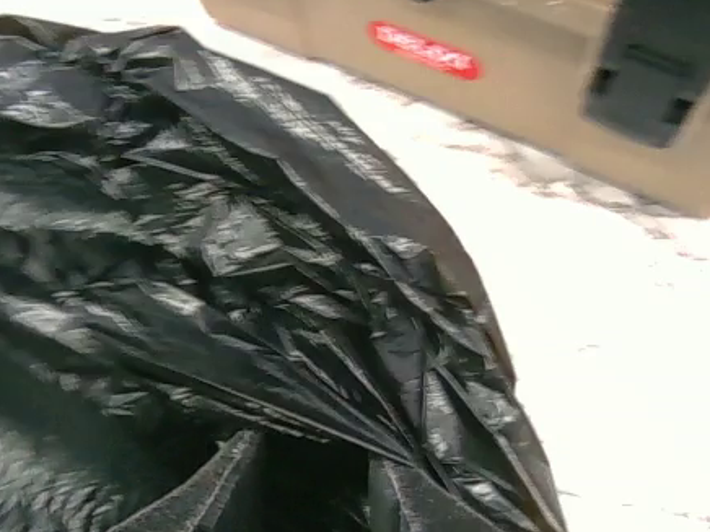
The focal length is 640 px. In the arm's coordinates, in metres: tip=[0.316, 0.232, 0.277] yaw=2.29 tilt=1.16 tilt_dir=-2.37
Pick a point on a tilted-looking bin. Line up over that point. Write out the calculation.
Tilted-looking bin: pixel (670, 78)
Going straight down, the gripper lands at: (390, 511)
Offset right in the image: about 0.142 m
Offset up in the image: about 0.174 m
Image right, in the arm's axes = (cos(yaw), sin(yaw)) = (cos(2.29), sin(2.29)) = (-0.659, 0.752)
Image up, in the arm's axes = (-sin(yaw), cos(yaw)) = (-0.752, -0.659)
Move = offset right * image right + offset up * image up = 0.142 * (-0.659, 0.752) + 0.174 * (-0.752, -0.659) = (-0.224, -0.008) m
Goal = tip + move = (0.316, 0.232) + (-0.224, -0.008) = (0.092, 0.224) m
Length of the move = sqrt((-0.224)^2 + (-0.008)^2) = 0.224 m
Already lined up (within 0.02 m)? 0.224 >= 0.02, so no
